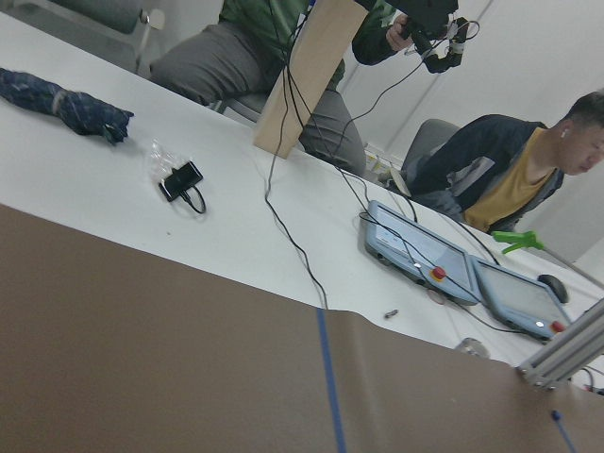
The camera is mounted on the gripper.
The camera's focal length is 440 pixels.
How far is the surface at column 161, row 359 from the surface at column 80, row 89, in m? Estimated: 0.660 m.
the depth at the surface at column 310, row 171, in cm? About 117.7 cm.
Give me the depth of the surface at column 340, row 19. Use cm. It's 93.5 cm away.
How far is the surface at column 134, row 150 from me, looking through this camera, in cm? The depth is 81.4 cm.
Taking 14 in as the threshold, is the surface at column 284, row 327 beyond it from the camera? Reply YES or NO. YES
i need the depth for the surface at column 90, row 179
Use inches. Roughly 27.5 in.
